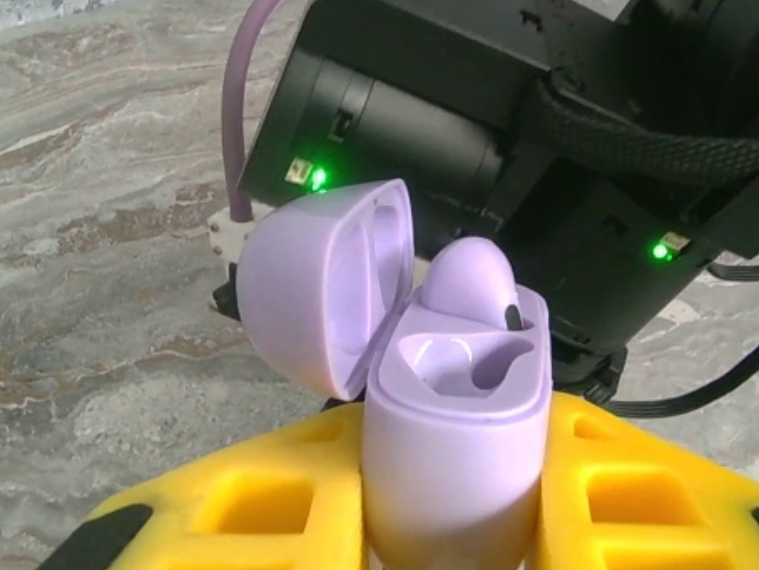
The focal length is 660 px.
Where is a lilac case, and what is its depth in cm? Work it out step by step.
Location: (452, 355)
Edges: (323, 194), (527, 542)
Apparent span = √((527 − 323)² + (542 − 194)²) = 403 px
True span ≈ 4.3 cm
Depth = focal length × true span ÷ apparent span = 660 × 4.3 ÷ 403 = 7.0 cm
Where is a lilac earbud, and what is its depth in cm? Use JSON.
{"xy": [470, 283], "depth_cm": 7.6}
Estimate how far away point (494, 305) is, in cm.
7.6
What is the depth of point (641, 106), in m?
0.133
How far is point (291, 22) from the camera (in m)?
0.604
